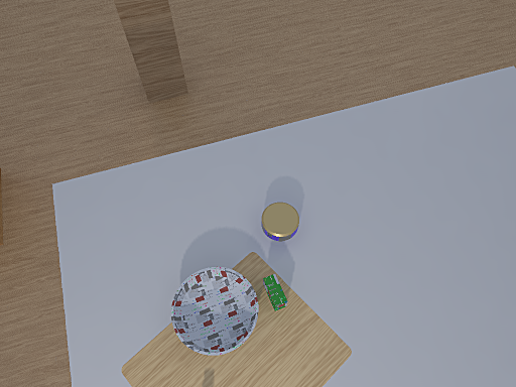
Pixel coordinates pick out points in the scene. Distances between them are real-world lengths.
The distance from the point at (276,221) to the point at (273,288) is 154 millimeters.
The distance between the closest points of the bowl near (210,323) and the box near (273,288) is 27 millimeters.
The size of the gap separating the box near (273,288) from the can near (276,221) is 87 millimeters.
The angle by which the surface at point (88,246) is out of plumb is 90°.
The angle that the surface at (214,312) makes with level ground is 0°.
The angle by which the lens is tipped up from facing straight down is 28°.
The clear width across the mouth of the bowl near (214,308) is 163 millimeters.
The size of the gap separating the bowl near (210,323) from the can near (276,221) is 115 millimeters.
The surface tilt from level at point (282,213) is 0°.
